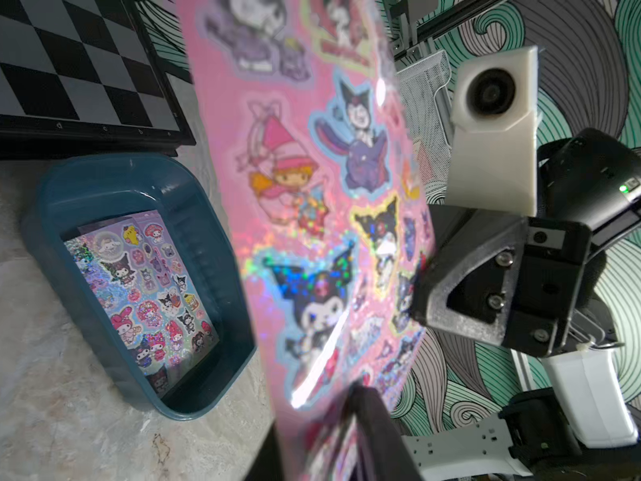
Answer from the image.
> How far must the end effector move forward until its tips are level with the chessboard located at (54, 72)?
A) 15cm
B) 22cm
B
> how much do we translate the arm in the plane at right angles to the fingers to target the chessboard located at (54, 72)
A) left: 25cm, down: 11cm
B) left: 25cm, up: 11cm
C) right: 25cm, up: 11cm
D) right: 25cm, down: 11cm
B
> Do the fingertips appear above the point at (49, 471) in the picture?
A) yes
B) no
A
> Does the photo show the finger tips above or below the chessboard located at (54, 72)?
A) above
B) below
B
